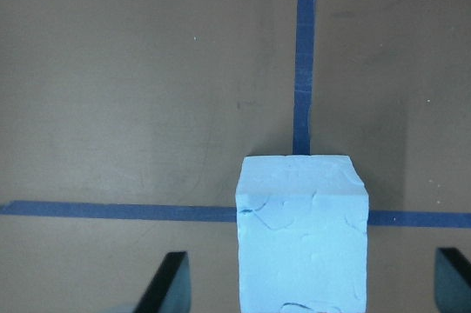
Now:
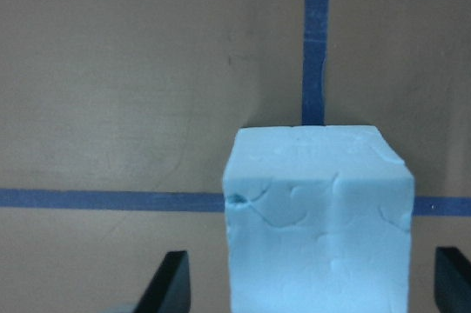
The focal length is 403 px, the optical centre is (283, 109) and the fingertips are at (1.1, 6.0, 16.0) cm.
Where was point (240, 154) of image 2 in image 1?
[247, 176]
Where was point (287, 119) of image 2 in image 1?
[282, 150]
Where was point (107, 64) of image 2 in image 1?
[145, 107]
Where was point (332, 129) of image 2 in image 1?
[315, 158]
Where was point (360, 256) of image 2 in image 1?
[332, 251]
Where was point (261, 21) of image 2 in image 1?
[263, 76]
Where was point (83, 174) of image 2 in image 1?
[122, 191]
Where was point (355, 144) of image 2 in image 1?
[331, 170]
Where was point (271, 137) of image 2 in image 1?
[269, 164]
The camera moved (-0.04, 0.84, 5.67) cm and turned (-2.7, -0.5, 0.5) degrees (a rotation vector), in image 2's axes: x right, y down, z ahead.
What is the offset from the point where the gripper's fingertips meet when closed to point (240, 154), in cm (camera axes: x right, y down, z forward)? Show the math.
In image 1: (247, 176)
Lens distortion: small
Corrected for the turn = (247, 176) rotated by (2.7, 0.5, -0.5) degrees = (251, 157)
Shift in x = 251 - 240 = 11 px
Pixels from centre = 251 - 283 = -32 px
Depth = (focal length × move right - pixels from centre × move ahead) / shift = (403 × (-0.04) - (-32) × 5.67) / 11 = (-16.12 - (-181.44)) / 11 = 165.32 / 11 = 15.0 cm
Right of the camera = (x - centre x) × depth / focal length = (240 - 283) × 15.0 / 403 = -1.6 cm
Down from the camera = (y - centre y) × depth / focal length = (154 - 109) × 15.0 / 403 = 1.7 cm
From the fingertips = (right, down, depth) - fingertips = (-1.6, 1.7, 15.0) - (1.1, 6.0, 16.0) = (-2.7, -4.3, -1.0) cm
Is that point where the fingertips would close? no
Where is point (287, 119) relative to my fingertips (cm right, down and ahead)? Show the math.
In image 1: (282, 150)
Lens distortion: small
Corrected for the turn = (282, 150) rotated by (2.7, 0.5, -0.5) degrees = (286, 131)
Shift in y = 131 - 119 = 12 px
Pixels from centre = 131 - 109 = 22 px
Depth = (focal length × move down - pixels from centre × move ahead) / shift = (403 × 0.84 - 22 × 5.67) / 12 = (338.52 - 124.74) / 12 = 213.78 / 12 = 17.8 cm
Right of the camera = (x - centre x) × depth / focal length = (287 - 283) × 17.8 / 403 = 0.2 cm
Down from the camera = (y - centre y) × depth / focal length = (119 - 109) × 17.8 / 403 = 0.4 cm
From the fingertips = (right, down, depth) - fingertips = (0.2, 0.4, 17.8) - (1.1, 6.0, 16.0) = (-0.9, -5.6, 1.8) cm
Is that point where the fingertips would close? no
